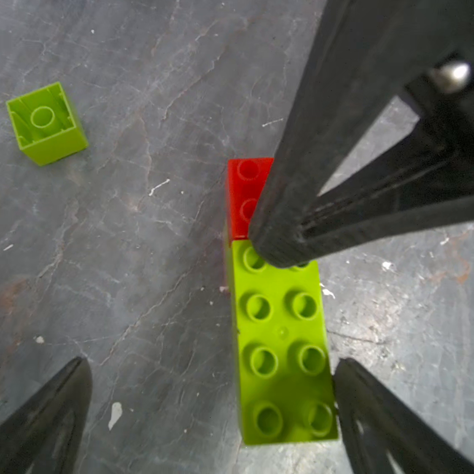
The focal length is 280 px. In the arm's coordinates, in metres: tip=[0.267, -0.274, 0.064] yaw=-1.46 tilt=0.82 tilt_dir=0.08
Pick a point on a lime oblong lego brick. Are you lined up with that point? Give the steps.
Lime oblong lego brick: at (283, 344)
Where the gripper would land if lowered vertically: (208, 364)
Offset right in the image: about 0.024 m
Offset up in the image: about 0.011 m
Image right, in the arm's axes = (cos(yaw), sin(yaw)) = (cos(-1.46), sin(-1.46)) = (0.111, -0.994)
Image up, in the arm's axes = (-sin(yaw), cos(yaw)) = (0.994, 0.111)
Move = offset right * image right + offset up * image up = 0.024 * (0.111, -0.994) + 0.011 * (0.994, 0.111) = (0.014, -0.023) m
Goal = tip + move = (0.267, -0.274) + (0.014, -0.023) = (0.281, -0.297) m
Length of the move = sqrt(0.014^2 + (-0.023)^2) = 0.027 m
Lined up (within 0.02 m)? 0.027 >= 0.02, so no
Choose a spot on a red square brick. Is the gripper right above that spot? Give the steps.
Red square brick: at (241, 196)
Where the gripper would land if lowered vertically: (208, 364)
Offset right in the image: about 0.012 m
Offset up in the image: about 0.062 m
Image right, in the arm's axes = (cos(yaw), sin(yaw)) = (cos(-1.46), sin(-1.46)) = (0.111, -0.994)
Image up, in the arm's axes = (-sin(yaw), cos(yaw)) = (0.994, 0.111)
Move = offset right * image right + offset up * image up = 0.012 * (0.111, -0.994) + 0.062 * (0.994, 0.111) = (0.063, -0.005) m
Goal = tip + move = (0.267, -0.274) + (0.063, -0.005) = (0.330, -0.279) m
Length of the move = sqrt(0.063^2 + (-0.005)^2) = 0.063 m
Lined up (within 0.02 m)? 0.063 >= 0.02, so no
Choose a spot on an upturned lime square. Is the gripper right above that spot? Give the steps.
Upturned lime square: at (47, 120)
Where the gripper would land if lowered vertically: (208, 364)
Offset right in the image: about -0.095 m
Offset up in the image: about 0.123 m
Image right, in the arm's axes = (cos(yaw), sin(yaw)) = (cos(-1.46), sin(-1.46)) = (0.111, -0.994)
Image up, in the arm's axes = (-sin(yaw), cos(yaw)) = (0.994, 0.111)
Move = offset right * image right + offset up * image up = -0.095 * (0.111, -0.994) + 0.123 * (0.994, 0.111) = (0.112, 0.108) m
Goal = tip + move = (0.267, -0.274) + (0.112, 0.108) = (0.379, -0.166) m
Length of the move = sqrt(0.112^2 + 0.108^2) = 0.156 m
Lined up (within 0.02 m)? 0.156 >= 0.02, so no
